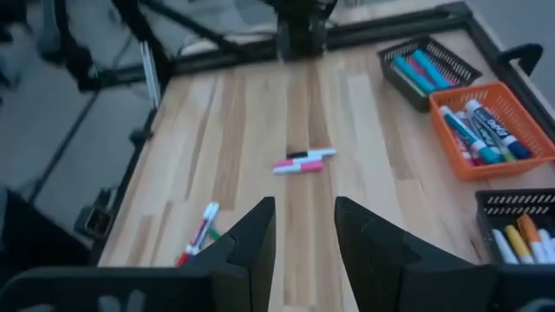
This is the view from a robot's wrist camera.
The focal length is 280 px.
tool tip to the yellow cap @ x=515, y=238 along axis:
19.6 cm
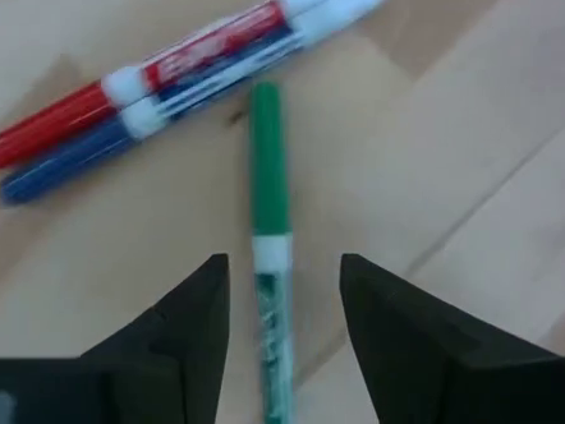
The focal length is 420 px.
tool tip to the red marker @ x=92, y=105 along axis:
3.3 cm
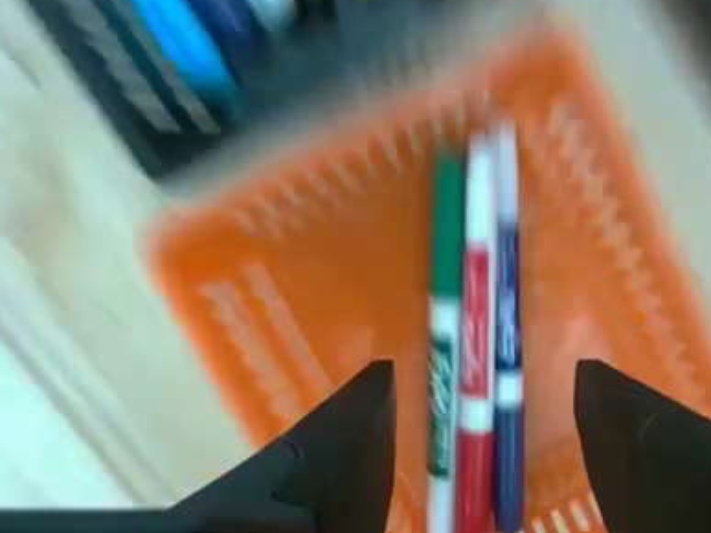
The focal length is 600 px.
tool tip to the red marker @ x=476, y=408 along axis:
6.5 cm
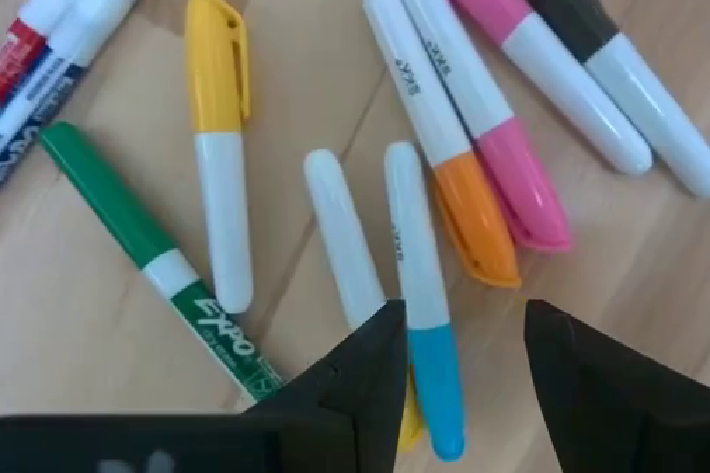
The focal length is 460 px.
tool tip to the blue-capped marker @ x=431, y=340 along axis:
1.1 cm
